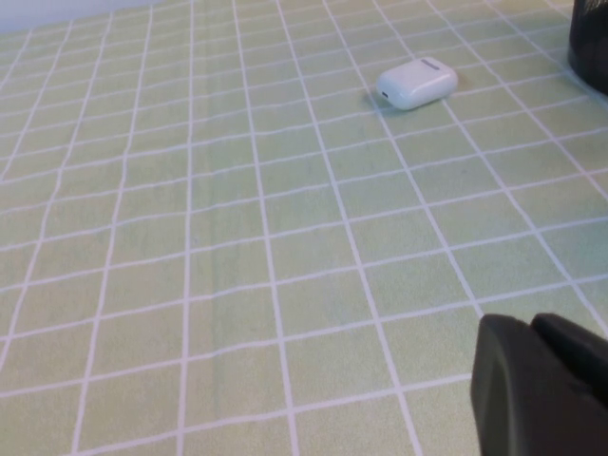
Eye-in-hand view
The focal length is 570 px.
Q1. What does the small white earbud case near [421, 81] measure lengthwise?
(1) 19.4 cm
(2) 2.8 cm
(3) 10.2 cm
(4) 5.4 cm
A1. (4) 5.4 cm

